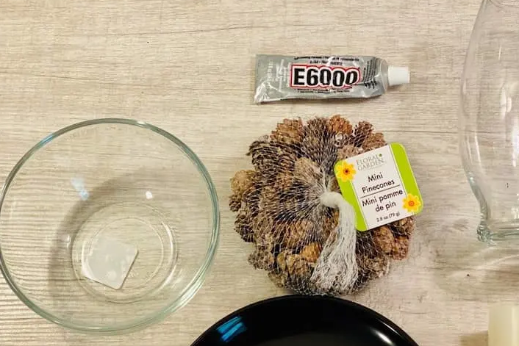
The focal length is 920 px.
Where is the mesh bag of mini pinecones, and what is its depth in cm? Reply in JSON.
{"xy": [311, 208], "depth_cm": 54.6}
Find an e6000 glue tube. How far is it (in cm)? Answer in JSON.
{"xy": [323, 76], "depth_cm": 60.1}
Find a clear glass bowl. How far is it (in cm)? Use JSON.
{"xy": [106, 226], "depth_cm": 59.2}
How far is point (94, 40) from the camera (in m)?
0.621
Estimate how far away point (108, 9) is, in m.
0.625
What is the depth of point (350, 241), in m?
0.539
